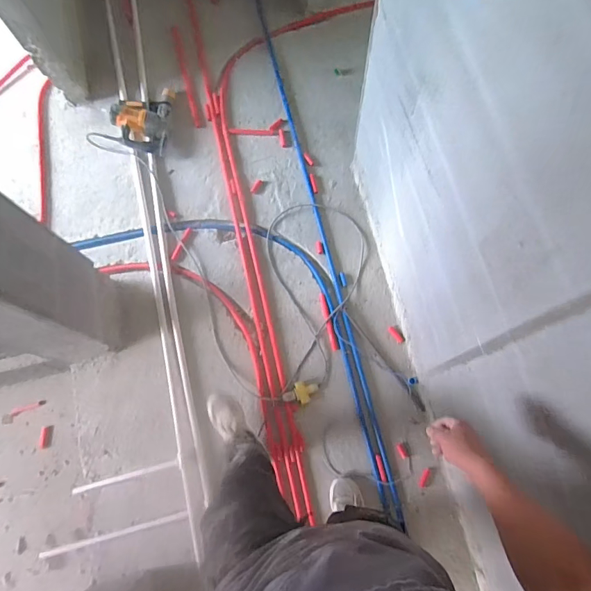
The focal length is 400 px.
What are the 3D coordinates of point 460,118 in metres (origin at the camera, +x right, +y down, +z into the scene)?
(0.338, -0.357, 0.808)

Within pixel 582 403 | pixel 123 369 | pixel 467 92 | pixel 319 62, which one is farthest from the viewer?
pixel 319 62

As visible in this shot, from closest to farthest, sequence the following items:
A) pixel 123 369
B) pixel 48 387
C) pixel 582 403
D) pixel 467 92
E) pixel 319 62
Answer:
pixel 582 403, pixel 467 92, pixel 123 369, pixel 48 387, pixel 319 62

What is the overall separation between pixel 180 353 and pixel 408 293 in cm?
89.9

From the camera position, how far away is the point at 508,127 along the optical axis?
66.5cm

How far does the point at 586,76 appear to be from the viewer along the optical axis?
49.7 cm

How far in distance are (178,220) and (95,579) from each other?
4.451ft

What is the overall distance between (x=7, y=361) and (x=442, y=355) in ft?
5.438

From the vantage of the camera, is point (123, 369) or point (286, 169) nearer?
point (123, 369)

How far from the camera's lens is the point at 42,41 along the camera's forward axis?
5.610ft

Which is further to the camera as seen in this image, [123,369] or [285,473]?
[123,369]

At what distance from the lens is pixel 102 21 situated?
2.039 m

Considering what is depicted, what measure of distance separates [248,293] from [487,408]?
1009 millimetres

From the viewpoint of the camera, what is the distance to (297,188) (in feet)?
5.846

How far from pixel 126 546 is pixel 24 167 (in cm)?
160.2

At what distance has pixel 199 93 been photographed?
194.7cm

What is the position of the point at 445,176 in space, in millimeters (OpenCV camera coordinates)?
(358, -278, 933)

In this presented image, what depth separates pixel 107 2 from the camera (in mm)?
2080

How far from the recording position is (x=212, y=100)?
1937 millimetres

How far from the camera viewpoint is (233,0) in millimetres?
2139

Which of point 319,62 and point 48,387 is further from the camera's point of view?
point 319,62

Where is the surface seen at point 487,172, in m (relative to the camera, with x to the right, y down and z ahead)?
(0.372, -0.234, 0.751)

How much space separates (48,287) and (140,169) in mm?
819
